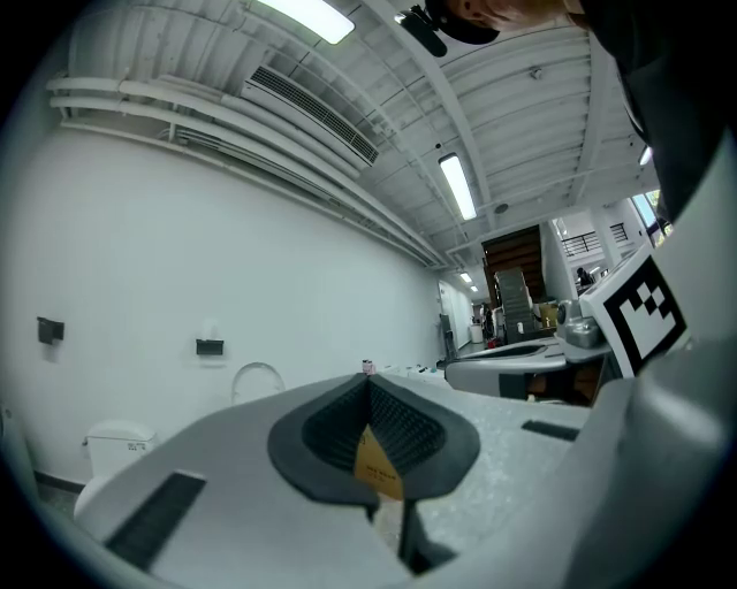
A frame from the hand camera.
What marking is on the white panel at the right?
It has a black-and-white square marker with a blocky, pixel-like pattern.
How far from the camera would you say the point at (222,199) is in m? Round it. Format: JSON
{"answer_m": 1.1}
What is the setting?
It is a large indoor space with white walls, exposed ceiling pipes and a toilet near the wall.
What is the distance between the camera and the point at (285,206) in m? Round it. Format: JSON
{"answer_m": 1.6}
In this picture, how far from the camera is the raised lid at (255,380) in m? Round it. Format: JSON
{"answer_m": 0.9}
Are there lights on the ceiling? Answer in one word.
Yes
